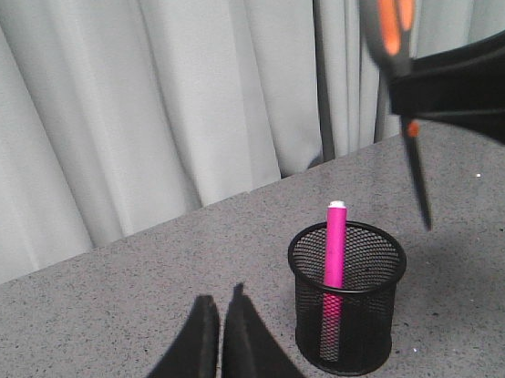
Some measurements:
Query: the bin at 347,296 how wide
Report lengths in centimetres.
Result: The bin at 347,296: about 7.3 centimetres.
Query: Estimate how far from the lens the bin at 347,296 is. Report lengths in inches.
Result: Around 12.5 inches.
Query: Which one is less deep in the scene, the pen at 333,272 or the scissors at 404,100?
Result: Looks like the scissors.
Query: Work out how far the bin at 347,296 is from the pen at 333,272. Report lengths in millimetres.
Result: I get 32 millimetres.
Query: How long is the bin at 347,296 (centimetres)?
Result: Approximately 12.5 centimetres.
